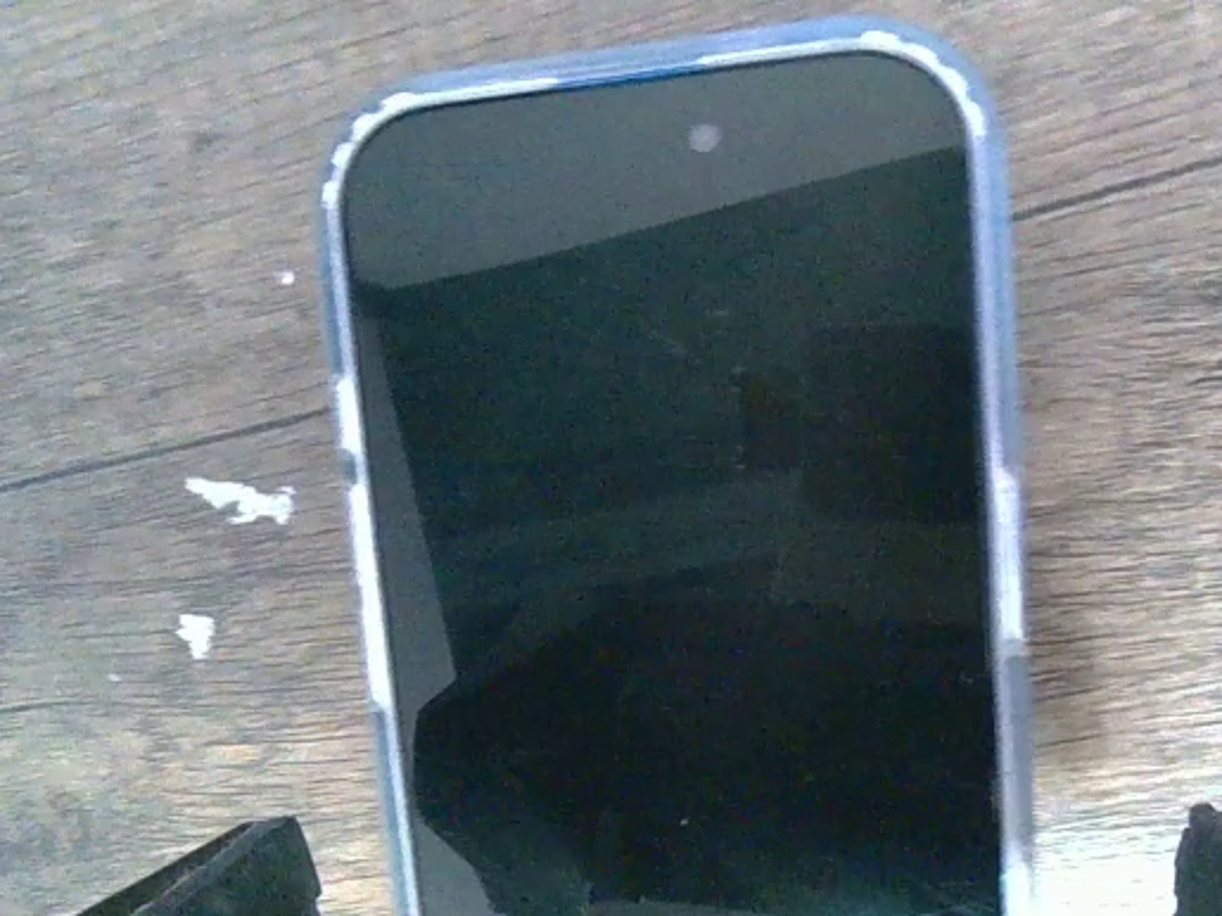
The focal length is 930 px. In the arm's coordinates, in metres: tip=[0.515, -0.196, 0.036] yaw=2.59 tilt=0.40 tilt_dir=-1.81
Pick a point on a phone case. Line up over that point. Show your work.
Phone case: pixel (836, 36)
Going straight down, the gripper lands at: (756, 831)
Error right in the picture ≈ 0.010 m
Error up in the picture ≈ 0.086 m
Picture right, in the arm's axes = (cos(yaw), sin(yaw)) = (cos(2.59), sin(2.59)) = (-0.852, 0.524)
Picture up, in the arm's axes = (-sin(yaw), cos(yaw)) = (-0.524, -0.852)
Move = error right · picture right + error up · picture up = 0.010 · (-0.852, 0.524) + 0.086 · (-0.524, -0.852) = (-0.054, -0.068) m
New position = tip + move = (0.515, -0.196) + (-0.054, -0.068) = (0.461, -0.264) m
Length of the move = √((-0.054)² + (-0.068)²) = 0.087 m
Lined up already (within 0.02 m)? 0.087 ≥ 0.02, so no
